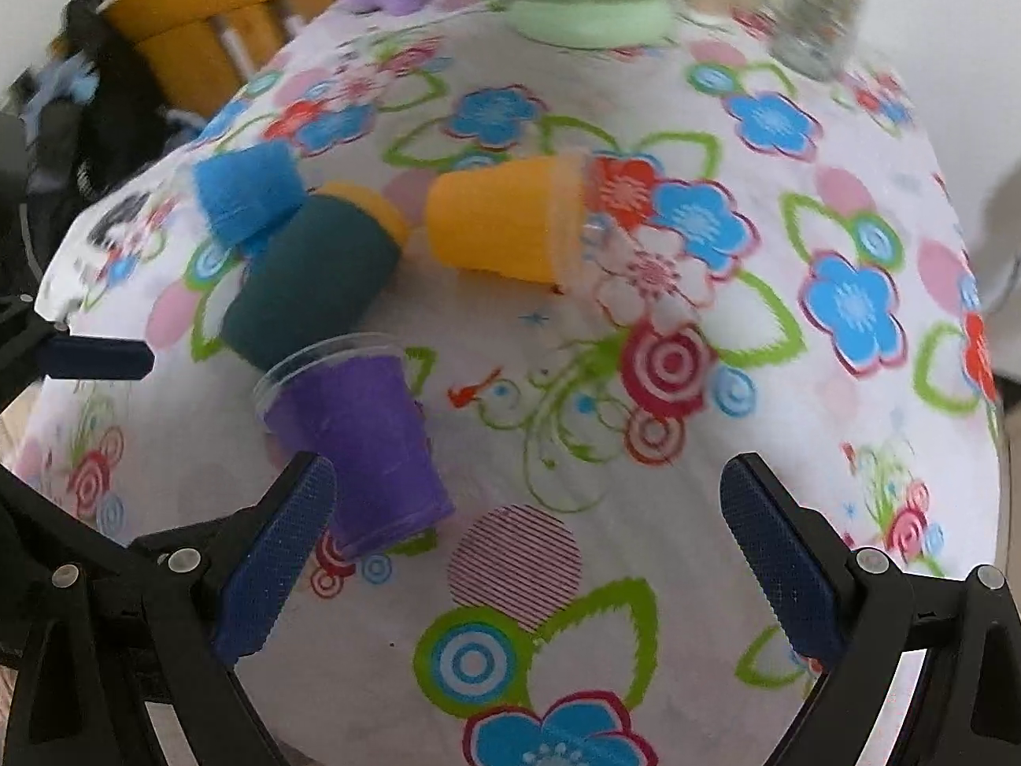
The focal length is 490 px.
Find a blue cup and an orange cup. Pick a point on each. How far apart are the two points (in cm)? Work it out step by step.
Blue cup: at (246, 193), depth ≈ 27.3 cm
Orange cup: at (508, 216), depth ≈ 22.3 cm
Difference in the image plane ≈ 18.0 cm
Depth difference = 27.3 − 22.3 = 5.0 cm
Total distance = √(difference in the image plane² + depth difference²) = √(18.0² + 5.0²) = 18.7 cm
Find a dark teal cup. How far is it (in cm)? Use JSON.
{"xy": [311, 286], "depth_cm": 22.6}
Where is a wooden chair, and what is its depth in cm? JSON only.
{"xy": [215, 10], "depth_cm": 55.8}
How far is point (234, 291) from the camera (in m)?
0.292
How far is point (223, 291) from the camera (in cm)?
29.3
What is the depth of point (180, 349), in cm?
27.2
